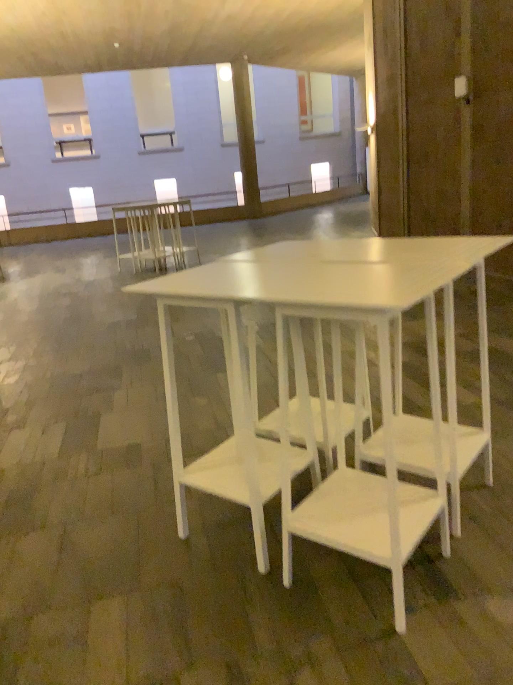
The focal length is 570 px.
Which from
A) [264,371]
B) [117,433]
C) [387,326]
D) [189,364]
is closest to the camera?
[387,326]

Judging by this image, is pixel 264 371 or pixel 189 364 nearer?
pixel 264 371

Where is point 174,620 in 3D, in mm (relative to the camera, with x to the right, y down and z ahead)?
(-302, 1057, 2102)

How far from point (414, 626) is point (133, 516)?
142cm

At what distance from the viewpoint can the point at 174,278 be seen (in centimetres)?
233

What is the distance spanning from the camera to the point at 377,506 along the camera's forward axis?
2.19 m

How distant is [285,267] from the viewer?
232cm

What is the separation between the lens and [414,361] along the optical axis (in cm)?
443

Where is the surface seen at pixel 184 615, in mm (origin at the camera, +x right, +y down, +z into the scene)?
(-265, 1047, 2121)

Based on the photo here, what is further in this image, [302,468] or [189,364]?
[189,364]

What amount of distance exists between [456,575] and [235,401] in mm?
1139

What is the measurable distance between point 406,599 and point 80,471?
199 cm

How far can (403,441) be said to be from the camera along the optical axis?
2.66 m

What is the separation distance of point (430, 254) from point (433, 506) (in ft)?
3.24

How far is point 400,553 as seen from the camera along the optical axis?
1909 millimetres

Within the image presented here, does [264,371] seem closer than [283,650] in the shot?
No

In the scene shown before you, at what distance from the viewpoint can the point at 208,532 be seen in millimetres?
2611

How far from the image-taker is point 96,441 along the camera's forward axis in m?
3.65

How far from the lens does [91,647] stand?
2.01m

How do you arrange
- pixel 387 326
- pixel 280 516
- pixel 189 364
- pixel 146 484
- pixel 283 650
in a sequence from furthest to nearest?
pixel 189 364 → pixel 146 484 → pixel 280 516 → pixel 283 650 → pixel 387 326

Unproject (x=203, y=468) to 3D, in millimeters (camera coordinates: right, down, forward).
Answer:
(-236, 601, 2562)

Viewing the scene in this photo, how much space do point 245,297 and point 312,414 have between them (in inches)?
35.1

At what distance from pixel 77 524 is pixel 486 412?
2.09m
